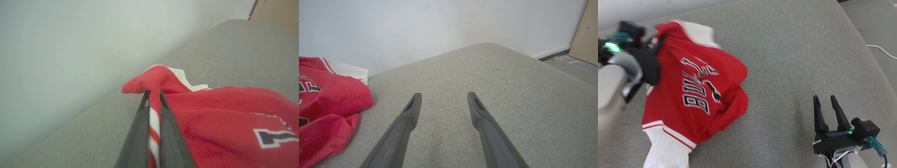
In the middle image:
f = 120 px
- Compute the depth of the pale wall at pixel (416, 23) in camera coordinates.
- About 51.7 centimetres
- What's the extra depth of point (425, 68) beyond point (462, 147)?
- About 19.3 centimetres
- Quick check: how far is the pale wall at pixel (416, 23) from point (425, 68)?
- About 30.9 centimetres
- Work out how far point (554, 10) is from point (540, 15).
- About 10.4 centimetres
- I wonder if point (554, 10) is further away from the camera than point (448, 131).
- Yes
